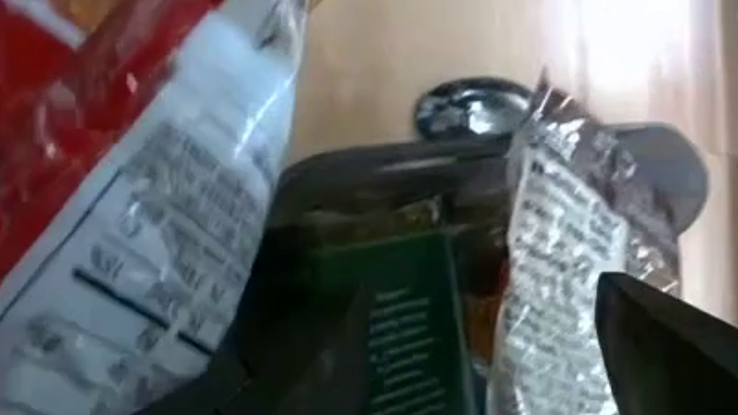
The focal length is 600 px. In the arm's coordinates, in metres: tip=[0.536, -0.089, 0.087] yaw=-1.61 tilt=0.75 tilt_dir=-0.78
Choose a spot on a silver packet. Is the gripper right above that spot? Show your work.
Silver packet: pixel (562, 283)
Going straight down, the gripper lands at: (481, 310)
Gap right in the picture: about 0.021 m
Gap up in the picture: about 0.006 m
Picture right, in the arm's axes = (cos(yaw), sin(yaw)) = (cos(-1.61), sin(-1.61)) = (-0.039, -0.999)
Picture up, in the arm's axes = (-sin(yaw), cos(yaw)) = (0.999, -0.039)
Move = gap right * picture right + gap up * picture up = 0.021 * (-0.039, -0.999) + 0.006 * (0.999, -0.039) = (0.005, -0.021) m
Target = tip + move = (0.536, -0.089) + (0.005, -0.021) = (0.541, -0.110) m
Length of the move = sqrt(0.005^2 + (-0.021)^2) = 0.022 m
Lined up (within 0.02 m)? 0.022 >= 0.02, so no
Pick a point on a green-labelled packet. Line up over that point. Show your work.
Green-labelled packet: pixel (404, 358)
Going straight down, the gripper lands at: (481, 310)
Gap right in the picture: about 0.005 m (measured in the arm's xy plane; from this camera angle, the point appears left of the landing spot)
Gap up in the picture: about -0.012 m
Picture right, in the arm's axes = (cos(yaw), sin(yaw)) = (cos(-1.61), sin(-1.61)) = (-0.039, -0.999)
Picture up, in the arm's axes = (-sin(yaw), cos(yaw)) = (0.999, -0.039)
Move = gap right * picture right + gap up * picture up = 0.005 * (-0.039, -0.999) + (-0.012) * (0.999, -0.039) = (-0.012, -0.005) m
Target = tip + move = (0.536, -0.089) + (-0.012, -0.005) = (0.524, -0.094) m
Length of the move = sqrt((-0.012)^2 + (-0.005)^2) = 0.013 m
Already lined up (within 0.02 m)? 0.013 < 0.02, so yes
